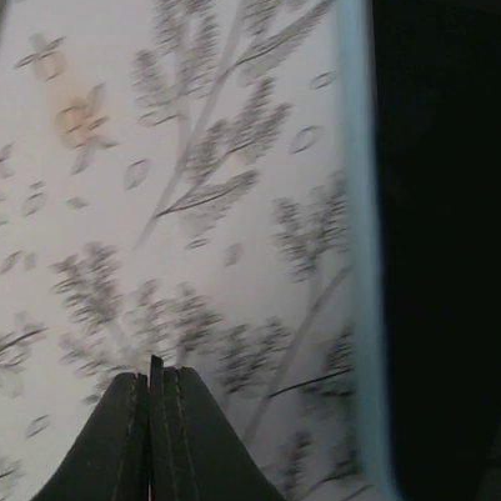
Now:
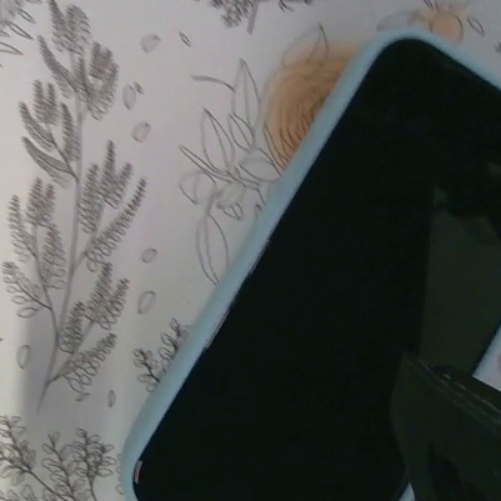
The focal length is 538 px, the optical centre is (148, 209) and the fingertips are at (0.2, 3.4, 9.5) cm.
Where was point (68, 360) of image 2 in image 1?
[190, 191]
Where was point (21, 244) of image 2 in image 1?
[165, 33]
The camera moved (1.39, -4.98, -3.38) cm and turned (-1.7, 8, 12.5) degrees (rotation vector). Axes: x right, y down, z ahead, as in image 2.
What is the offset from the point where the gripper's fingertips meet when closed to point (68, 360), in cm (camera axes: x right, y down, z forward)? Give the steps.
In image 1: (190, 191)
Lens distortion: small
With the camera's turn undone = (190, 191) rotated by (1.7, -8, -12.5) degrees = (109, 175)
Disparity in y = 175 − 360 = -185 px
Pixels from centre = 175 − 209 = -34 px
Depth = (focal length × move down − pixels from centre × move ahead) ÷ disparity = (538 × (-4.98) − (-34) × (-3.38)) ÷ (-185) = (-2679.24 − 114.92) ÷ (-185) = -2794.16 ÷ (-185) = 15.1 cm
Right of the camera = (x − centre x) × depth ÷ focal length = (68 − 148) × 15.1 ÷ 538 = -2.2 cm
Down from the camera = (y − centre y) × depth ÷ focal length = (360 − 209) × 15.1 ÷ 538 = 4.2 cm
From the fingertips = (right, down, depth) − fingertips = (-2.2, 4.2, 15.1) − (0.2, 3.4, 9.5) = (-2.4, 0.8, 5.6) cm
Between the fingers? no
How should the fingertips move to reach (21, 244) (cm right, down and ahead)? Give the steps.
In image 1: (165, 33)
Lens distortion: small
With the camera's turn undone = (165, 33) rotated by (1.7, -8, -12.5) degrees = (49, 22)
Disparity in y = 22 − 244 = -222 px
Pixels from centre = 22 − 209 = -187 px
Depth = (focal length × move down − pixels from centre × move ahead) ÷ disparity = (538 × (-4.98) − (-187) × (-3.38)) ÷ (-222) = (-2679.24 − 632.06) ÷ (-222) = -3311.3 ÷ (-222) = 14.9 cm
Right of the camera = (x − centre x) × depth ÷ focal length = (21 − 148) × 14.9 ÷ 538 = -3.5 cm
Down from the camera = (y − centre y) × depth ÷ focal length = (244 − 209) × 14.9 ÷ 538 = 1.0 cm
From the fingertips = (right, down, depth) − fingertips = (-3.5, 1.0, 14.9) − (0.2, 3.4, 9.5) = (-3.7, -2.4, 5.4) cm
Between the fingers? no
